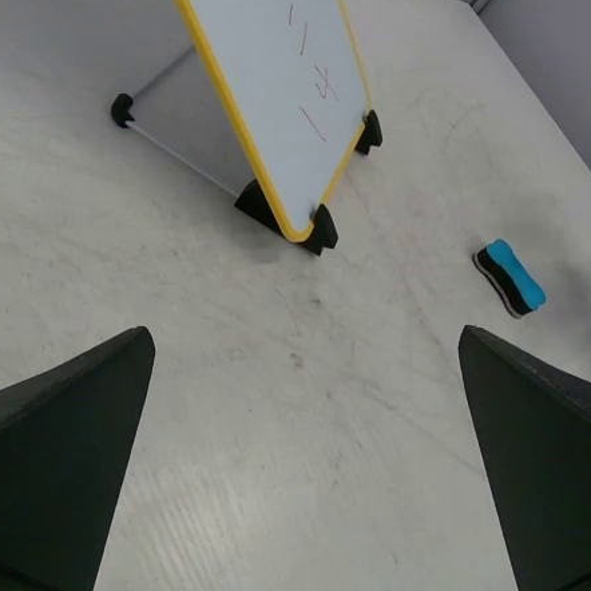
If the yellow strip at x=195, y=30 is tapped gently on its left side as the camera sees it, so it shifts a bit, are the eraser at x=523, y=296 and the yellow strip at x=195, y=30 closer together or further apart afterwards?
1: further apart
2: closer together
2
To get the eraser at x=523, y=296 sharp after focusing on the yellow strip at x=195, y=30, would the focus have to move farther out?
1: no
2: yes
2
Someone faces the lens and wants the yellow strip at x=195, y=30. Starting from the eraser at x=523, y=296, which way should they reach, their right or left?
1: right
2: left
1
